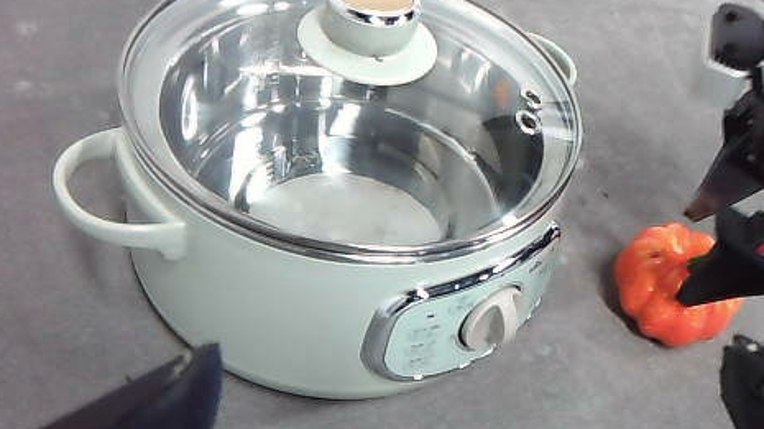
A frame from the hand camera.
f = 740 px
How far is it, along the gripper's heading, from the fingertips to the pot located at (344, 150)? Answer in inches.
15.4 inches.
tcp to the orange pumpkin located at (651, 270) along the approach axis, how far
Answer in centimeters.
32.6 centimeters.
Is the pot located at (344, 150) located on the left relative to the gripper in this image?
Yep.
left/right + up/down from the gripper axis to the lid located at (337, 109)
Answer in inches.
Left by 3.6 inches; down by 1.5 inches.
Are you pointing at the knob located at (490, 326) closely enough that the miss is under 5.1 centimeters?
Nope.
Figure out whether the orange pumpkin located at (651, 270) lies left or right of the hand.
Right.
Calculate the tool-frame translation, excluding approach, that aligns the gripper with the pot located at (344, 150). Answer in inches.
Left by 3.6 inches; down by 2.8 inches.
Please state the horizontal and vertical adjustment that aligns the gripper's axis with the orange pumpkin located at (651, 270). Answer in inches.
Right by 4.5 inches; down by 5.2 inches.
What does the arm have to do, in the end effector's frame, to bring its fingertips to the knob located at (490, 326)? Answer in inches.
Right by 0.3 inches; down by 4.6 inches; forward by 8.9 inches.
